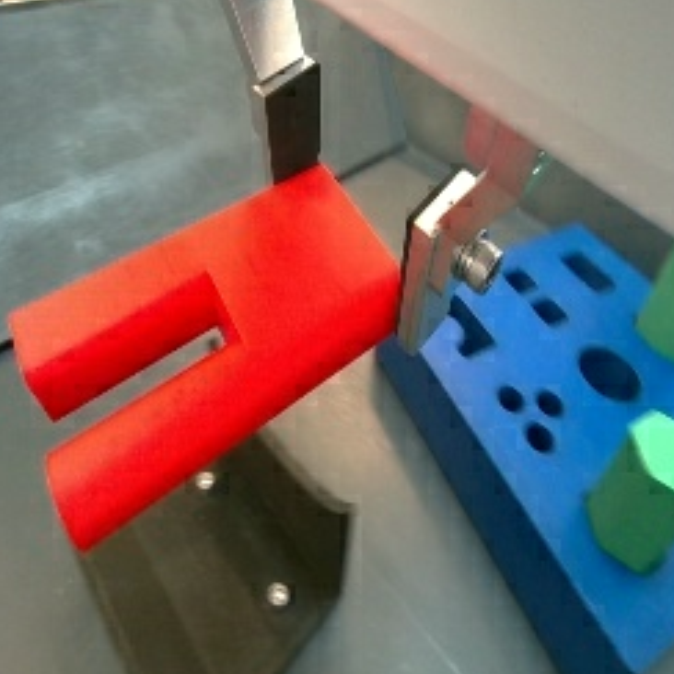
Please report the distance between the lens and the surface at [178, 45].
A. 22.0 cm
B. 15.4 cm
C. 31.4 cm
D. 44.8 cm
D. 44.8 cm
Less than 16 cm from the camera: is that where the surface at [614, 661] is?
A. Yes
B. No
B. No
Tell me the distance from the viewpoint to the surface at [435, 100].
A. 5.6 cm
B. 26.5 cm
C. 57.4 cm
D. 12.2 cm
C. 57.4 cm
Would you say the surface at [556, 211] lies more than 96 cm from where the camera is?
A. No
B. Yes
A. No
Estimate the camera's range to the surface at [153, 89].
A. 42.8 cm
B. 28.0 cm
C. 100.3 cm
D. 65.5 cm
A. 42.8 cm
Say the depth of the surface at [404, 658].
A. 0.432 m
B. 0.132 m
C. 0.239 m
C. 0.239 m
